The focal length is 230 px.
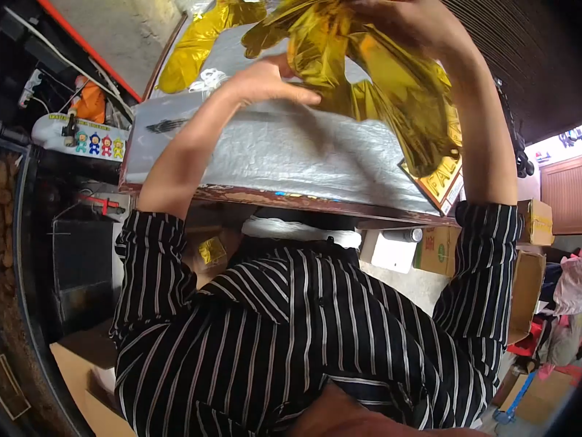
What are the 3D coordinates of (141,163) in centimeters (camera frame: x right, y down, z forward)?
(-34.1, -12.6, 41.9)

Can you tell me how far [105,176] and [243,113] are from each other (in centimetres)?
102.9

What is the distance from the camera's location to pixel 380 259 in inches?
39.59

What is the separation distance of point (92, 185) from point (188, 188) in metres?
1.17

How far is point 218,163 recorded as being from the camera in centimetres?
44.4

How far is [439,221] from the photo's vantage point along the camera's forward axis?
1.487 feet

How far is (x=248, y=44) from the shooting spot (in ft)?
1.52

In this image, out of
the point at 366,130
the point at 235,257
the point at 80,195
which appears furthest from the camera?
the point at 80,195

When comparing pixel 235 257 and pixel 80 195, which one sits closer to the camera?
pixel 235 257

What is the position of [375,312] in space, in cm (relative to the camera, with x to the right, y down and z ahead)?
(9.4, 10.2, 21.8)

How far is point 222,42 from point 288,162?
43.2 cm

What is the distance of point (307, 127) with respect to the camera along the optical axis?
0.47 meters

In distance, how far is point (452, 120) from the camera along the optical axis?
17.2cm

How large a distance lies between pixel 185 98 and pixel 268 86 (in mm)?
310

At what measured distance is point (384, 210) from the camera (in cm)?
44.4

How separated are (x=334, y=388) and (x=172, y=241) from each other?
255 mm

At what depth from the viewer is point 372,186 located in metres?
0.45

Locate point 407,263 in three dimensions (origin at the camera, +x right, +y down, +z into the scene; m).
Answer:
(0.594, 0.228, 1.016)

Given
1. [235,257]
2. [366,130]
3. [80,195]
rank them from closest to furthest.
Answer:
[366,130] < [235,257] < [80,195]

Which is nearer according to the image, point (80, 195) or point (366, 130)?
point (366, 130)

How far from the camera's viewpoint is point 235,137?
1.473 ft

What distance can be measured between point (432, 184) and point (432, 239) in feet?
2.45
